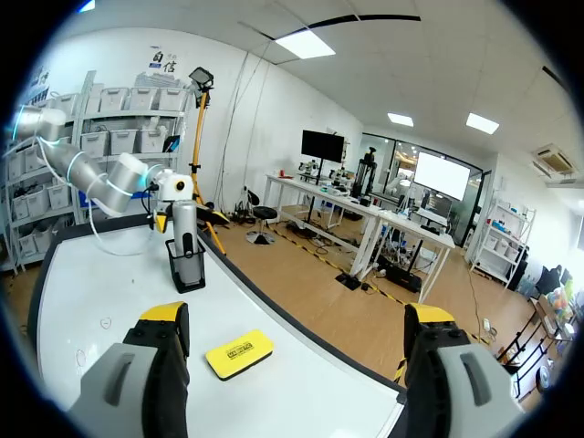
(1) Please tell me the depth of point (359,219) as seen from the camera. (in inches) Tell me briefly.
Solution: From the lens, point (359,219) is about 163.5 in away.
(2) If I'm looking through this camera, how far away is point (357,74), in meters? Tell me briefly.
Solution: From the lens, point (357,74) is about 2.279 m away.
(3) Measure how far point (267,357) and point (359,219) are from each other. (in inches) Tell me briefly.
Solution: Point (359,219) lies at a distance from point (267,357) of about 164.0 in.
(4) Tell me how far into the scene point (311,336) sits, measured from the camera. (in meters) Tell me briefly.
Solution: Looking through the camera, point (311,336) is about 0.332 m away.
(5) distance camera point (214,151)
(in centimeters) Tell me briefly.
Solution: From the viewpoint of this photo, point (214,151) is 235.2 cm away.
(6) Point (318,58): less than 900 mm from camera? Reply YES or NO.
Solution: NO.
